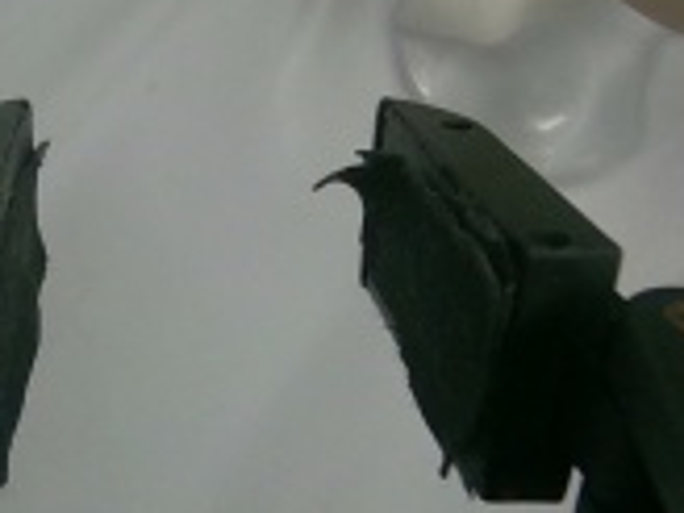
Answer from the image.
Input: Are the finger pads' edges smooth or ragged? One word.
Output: Ragged
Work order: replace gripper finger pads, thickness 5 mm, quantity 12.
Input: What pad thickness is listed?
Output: 5 mm
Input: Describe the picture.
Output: Two dark gripper fingers with torn pads are open over a whitish surface, with a clear, shiny object partly visible at the top right.
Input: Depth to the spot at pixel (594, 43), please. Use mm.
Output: 282 mm
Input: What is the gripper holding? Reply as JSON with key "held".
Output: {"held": null}
